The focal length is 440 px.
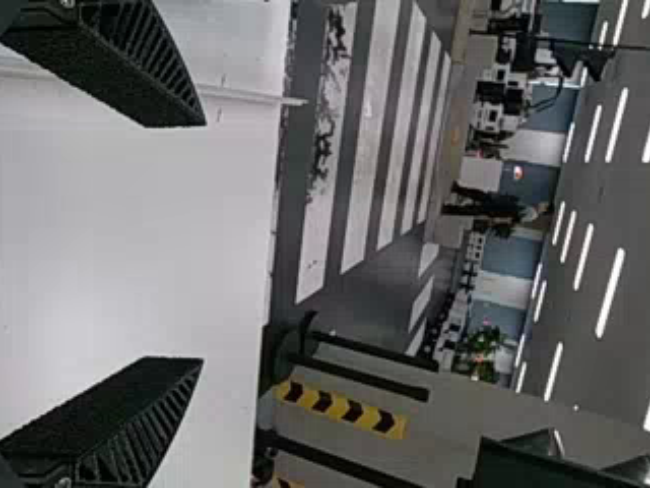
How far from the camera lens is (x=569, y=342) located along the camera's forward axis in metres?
7.305

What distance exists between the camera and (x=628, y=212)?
559.7 centimetres

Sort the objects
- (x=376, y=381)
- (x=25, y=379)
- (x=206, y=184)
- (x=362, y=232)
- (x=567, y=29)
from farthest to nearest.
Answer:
(x=567, y=29) → (x=362, y=232) → (x=376, y=381) → (x=206, y=184) → (x=25, y=379)

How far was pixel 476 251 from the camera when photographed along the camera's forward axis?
41.695ft

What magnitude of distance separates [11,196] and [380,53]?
128.27 inches

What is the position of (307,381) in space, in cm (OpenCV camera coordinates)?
(-10.0, 84.4, 272.9)

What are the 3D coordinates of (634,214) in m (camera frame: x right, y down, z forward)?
(3.981, -0.380, 5.312)

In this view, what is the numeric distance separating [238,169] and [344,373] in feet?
6.898

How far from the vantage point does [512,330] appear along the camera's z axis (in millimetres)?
12355

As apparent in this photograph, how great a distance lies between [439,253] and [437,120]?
12.381ft

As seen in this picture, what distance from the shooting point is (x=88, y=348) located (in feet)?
1.369

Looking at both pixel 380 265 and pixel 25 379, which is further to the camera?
pixel 380 265

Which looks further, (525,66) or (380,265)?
(525,66)

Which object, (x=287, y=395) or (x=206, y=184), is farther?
(x=287, y=395)

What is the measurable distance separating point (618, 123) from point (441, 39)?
4.227 m

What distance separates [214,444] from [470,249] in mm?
12914

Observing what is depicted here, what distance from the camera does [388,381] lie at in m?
2.420

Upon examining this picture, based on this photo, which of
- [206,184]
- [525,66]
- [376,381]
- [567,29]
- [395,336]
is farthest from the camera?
[567,29]

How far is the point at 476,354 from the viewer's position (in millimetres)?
10132

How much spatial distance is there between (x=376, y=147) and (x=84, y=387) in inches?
131.41

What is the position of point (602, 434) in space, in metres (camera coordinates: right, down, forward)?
(1.654, 1.137, 2.484)

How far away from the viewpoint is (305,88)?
89.59 inches

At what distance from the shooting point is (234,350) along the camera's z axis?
65.3 cm
